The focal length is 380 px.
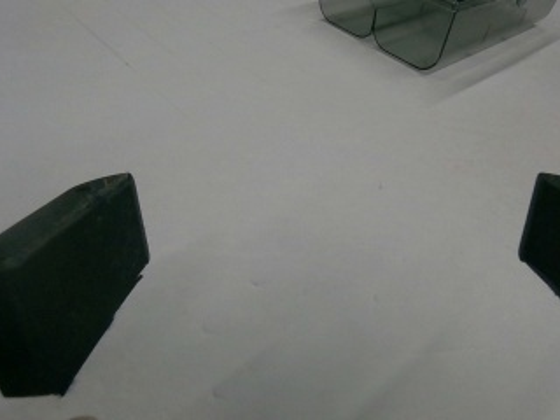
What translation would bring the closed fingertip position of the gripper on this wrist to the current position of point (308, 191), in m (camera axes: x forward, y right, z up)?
(0.074, -0.001, 0.004)

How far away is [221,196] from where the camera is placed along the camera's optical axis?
176mm

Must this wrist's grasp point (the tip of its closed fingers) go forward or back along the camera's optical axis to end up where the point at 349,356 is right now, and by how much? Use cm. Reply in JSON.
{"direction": "forward", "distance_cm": 2.0}

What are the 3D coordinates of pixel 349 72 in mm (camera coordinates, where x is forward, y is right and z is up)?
(259, 48, 95)

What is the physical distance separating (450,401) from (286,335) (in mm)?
58

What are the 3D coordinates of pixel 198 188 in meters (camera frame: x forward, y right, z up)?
(0.179, -0.037, 0.010)

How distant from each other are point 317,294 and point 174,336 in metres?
0.052

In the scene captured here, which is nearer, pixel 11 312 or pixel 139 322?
pixel 11 312

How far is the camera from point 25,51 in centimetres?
25.5

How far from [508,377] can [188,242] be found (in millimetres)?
128

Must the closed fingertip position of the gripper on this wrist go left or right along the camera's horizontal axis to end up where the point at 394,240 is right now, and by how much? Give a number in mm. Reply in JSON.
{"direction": "right", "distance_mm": 35}

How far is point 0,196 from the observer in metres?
0.171

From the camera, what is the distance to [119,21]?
0.958 feet

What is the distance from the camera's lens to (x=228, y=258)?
15.4 centimetres

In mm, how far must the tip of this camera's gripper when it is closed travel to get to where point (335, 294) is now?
52

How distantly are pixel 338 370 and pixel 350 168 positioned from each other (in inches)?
4.01

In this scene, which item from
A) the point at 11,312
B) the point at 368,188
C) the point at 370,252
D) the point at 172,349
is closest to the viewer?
the point at 11,312

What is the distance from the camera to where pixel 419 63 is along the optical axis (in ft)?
0.876

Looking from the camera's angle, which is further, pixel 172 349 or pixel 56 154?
pixel 56 154

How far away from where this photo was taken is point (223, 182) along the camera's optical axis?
0.598ft

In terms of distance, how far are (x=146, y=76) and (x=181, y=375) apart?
188 millimetres

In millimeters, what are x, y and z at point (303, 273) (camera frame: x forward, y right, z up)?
(150, 10, -25)

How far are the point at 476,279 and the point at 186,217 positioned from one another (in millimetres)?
125

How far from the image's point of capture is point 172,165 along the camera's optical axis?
0.620 ft

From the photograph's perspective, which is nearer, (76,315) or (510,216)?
(76,315)

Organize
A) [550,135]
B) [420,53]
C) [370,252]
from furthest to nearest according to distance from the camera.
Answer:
[420,53], [550,135], [370,252]

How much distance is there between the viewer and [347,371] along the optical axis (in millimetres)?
124
